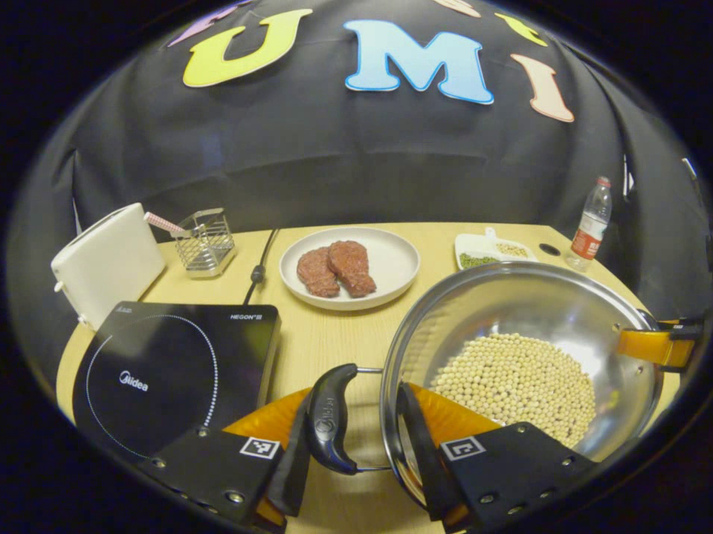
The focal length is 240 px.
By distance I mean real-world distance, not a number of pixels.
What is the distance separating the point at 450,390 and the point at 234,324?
227 millimetres

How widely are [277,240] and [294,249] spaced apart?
5.23 inches

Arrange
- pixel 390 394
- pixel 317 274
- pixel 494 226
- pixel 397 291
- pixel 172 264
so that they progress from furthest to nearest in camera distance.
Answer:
1. pixel 494 226
2. pixel 172 264
3. pixel 317 274
4. pixel 397 291
5. pixel 390 394

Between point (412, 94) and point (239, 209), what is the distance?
516 millimetres

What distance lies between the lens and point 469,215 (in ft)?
1.92

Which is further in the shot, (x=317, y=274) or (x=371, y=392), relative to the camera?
(x=317, y=274)

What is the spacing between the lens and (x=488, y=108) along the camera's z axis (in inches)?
15.43

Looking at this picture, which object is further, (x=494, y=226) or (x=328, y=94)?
(x=494, y=226)

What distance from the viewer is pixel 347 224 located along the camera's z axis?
0.59 metres

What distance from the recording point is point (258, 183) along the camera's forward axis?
497mm

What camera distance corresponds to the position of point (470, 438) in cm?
6.0

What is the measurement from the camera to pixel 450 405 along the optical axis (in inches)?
3.79

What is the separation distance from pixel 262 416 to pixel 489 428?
105mm

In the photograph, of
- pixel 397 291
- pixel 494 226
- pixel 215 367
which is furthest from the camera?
pixel 494 226

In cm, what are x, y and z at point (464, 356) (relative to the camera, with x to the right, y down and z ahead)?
(10.5, 9.9, 20.1)

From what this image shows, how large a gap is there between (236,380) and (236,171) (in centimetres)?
50.6

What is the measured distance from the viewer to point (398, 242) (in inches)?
16.56

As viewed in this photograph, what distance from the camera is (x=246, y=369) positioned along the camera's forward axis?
17.9cm

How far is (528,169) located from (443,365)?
65.1cm

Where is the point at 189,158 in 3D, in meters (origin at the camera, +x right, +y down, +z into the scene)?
(-0.410, -0.303, 0.415)

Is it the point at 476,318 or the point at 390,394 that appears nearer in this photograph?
the point at 390,394

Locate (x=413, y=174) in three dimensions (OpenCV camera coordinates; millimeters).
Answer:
(134, -250, 516)

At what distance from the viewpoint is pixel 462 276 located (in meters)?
0.20
